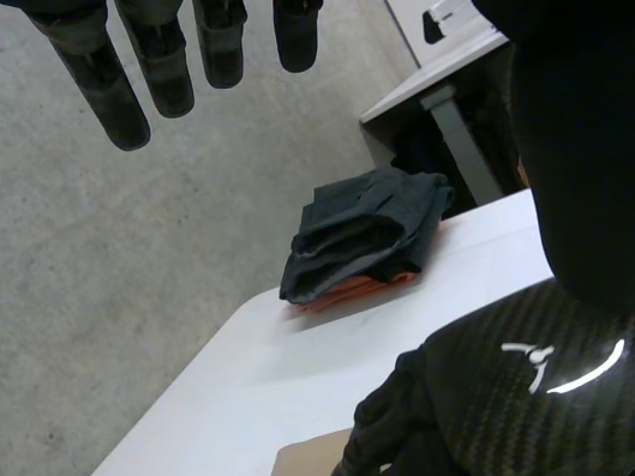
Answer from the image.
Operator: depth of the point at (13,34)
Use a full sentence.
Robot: Along the camera's viewing axis, the point at (13,34) is 769 mm out.
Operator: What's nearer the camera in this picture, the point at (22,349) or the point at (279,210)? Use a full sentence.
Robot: Depth-wise, of the point at (22,349) and the point at (279,210), the nearer is the point at (22,349).
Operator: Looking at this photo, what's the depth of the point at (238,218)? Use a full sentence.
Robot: Along the camera's viewing axis, the point at (238,218) is 1048 mm out.
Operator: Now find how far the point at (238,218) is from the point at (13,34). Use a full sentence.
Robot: As the crow flies, the point at (13,34) to the point at (238,218) is 519 mm.
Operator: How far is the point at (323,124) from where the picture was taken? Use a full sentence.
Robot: Along the camera's viewing axis, the point at (323,124) is 1518 mm out.
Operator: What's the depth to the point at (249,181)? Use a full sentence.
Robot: The depth of the point at (249,181) is 1122 mm.
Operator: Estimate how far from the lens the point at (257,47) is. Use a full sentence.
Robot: The point at (257,47) is at a depth of 1353 mm.
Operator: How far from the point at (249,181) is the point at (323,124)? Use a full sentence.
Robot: The actual distance between the point at (323,124) and the point at (249,181) is close to 493 mm.
